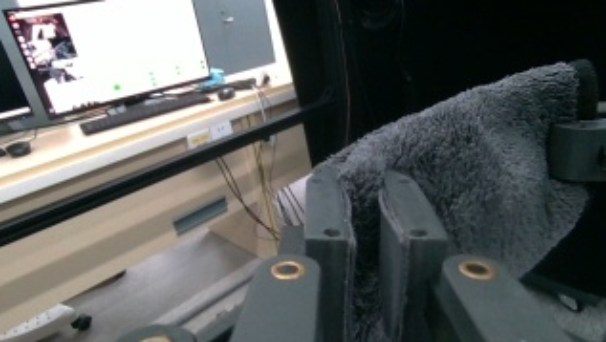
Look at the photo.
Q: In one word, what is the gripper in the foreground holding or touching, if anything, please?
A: Towel
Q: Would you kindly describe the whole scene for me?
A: Dark gripper fingers are in the foreground, with a fluffy grey cloth between and behind them. At the upper left, a light-coloured desk holds a lit monitor, a keyboard and a mouse. Cables hang down beside the desk, and the background on the right is mostly black.
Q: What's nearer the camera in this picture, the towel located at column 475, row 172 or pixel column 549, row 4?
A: the towel located at column 475, row 172
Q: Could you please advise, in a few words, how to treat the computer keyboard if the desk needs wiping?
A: Lift it gently; keep it dry.
